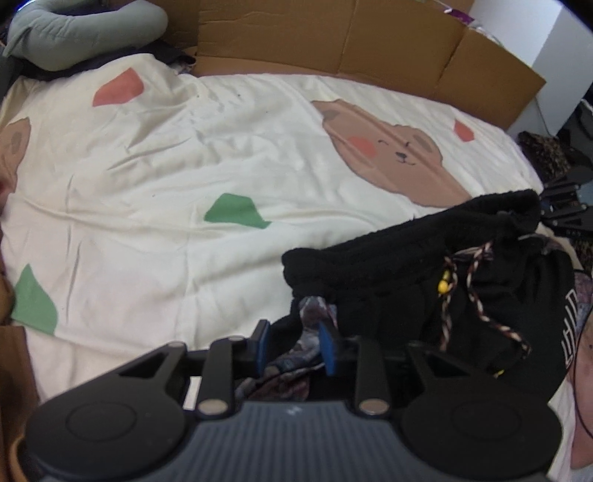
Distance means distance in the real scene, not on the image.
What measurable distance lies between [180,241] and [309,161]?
0.515 feet

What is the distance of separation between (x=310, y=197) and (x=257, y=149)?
8.1 centimetres

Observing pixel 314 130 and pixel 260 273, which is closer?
pixel 260 273

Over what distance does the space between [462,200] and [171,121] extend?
0.371m

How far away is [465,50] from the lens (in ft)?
1.128

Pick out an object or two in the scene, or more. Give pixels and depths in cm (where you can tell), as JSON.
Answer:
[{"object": "patterned grey-purple cloth", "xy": [311, 318]}, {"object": "braided drawcord", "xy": [479, 308]}, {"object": "cream bear-print bedspread", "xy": [185, 156], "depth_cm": 25.5}]

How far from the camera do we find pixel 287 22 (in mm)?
371

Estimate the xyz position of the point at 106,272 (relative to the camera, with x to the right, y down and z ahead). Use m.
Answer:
(-0.153, 0.011, 0.185)

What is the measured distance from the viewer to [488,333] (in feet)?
0.551

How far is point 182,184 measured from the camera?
241 mm

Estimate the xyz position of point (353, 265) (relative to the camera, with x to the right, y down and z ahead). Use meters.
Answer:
(0.039, 0.005, 0.191)

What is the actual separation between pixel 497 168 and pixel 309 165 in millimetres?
366

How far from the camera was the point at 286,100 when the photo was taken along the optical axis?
330 millimetres

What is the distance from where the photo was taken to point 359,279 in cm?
18.6

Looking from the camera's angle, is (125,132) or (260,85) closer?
(125,132)

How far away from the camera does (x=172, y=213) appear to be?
0.226m

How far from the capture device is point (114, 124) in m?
0.230

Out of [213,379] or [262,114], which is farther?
[262,114]
